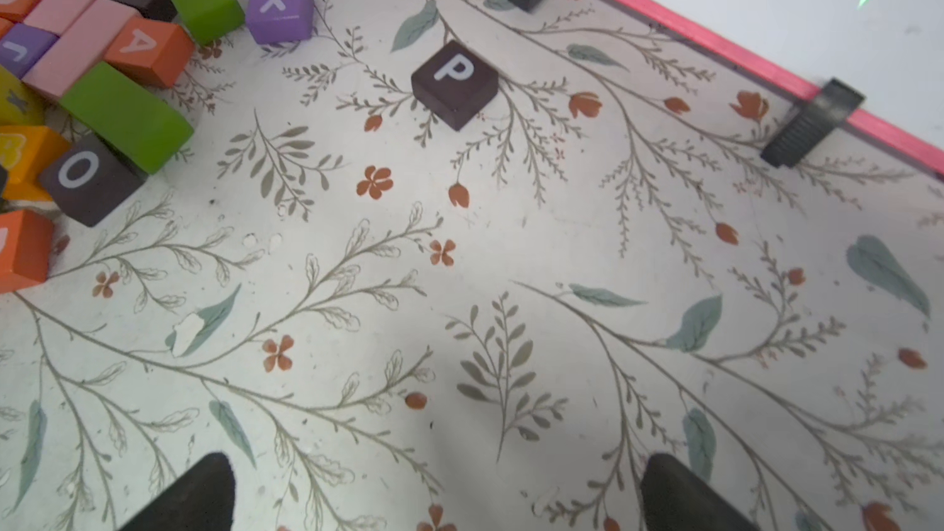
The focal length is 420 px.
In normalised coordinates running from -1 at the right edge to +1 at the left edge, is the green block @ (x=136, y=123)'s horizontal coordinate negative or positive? positive
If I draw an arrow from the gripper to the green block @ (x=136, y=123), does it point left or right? left
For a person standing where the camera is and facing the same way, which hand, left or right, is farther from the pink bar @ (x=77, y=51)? right
